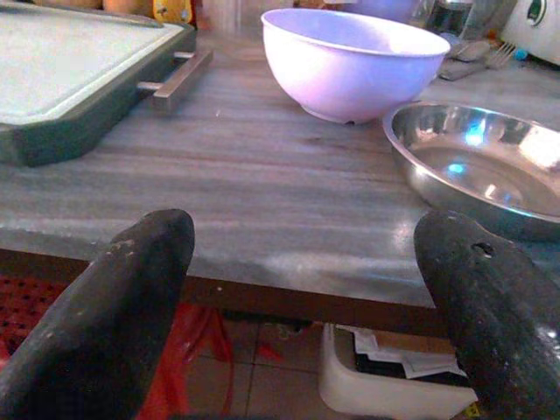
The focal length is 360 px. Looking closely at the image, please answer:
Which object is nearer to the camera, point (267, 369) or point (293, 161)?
point (293, 161)

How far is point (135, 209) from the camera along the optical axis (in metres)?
0.175

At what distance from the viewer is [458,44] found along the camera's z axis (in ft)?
1.714

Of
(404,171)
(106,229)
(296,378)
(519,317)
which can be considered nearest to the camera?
(519,317)

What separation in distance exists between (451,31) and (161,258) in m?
0.665

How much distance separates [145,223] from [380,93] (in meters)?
0.201

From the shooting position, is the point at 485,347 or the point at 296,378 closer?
the point at 485,347

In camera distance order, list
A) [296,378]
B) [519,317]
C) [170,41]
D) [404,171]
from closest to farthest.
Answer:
[519,317], [404,171], [170,41], [296,378]

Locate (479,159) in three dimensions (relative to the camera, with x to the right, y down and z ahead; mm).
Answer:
(135, -36, 243)

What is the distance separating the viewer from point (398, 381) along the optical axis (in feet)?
2.236

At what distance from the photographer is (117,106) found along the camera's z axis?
23.2 cm

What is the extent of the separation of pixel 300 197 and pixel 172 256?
0.397ft

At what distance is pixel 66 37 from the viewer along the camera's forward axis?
320mm

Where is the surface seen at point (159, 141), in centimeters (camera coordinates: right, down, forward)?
(-8.0, -4.5, 22.8)

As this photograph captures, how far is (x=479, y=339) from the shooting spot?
0.226 feet

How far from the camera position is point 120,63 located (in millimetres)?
276

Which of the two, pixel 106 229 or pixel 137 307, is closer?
pixel 137 307

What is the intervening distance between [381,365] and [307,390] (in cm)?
22.4

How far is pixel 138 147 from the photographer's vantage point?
0.219m

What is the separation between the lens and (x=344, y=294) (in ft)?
0.543

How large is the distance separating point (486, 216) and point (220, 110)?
19.6 cm

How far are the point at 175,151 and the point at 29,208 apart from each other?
8.3 cm

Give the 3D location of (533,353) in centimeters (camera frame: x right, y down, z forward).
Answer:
(4.1, 2.3, 5.7)
